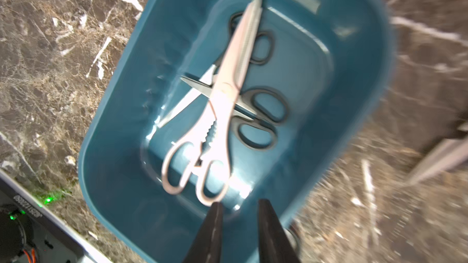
[request] Are my fingertips within 7 centimeters of the pink handles at pixel (x=186, y=174)?
Options: No | Yes
[reply] No
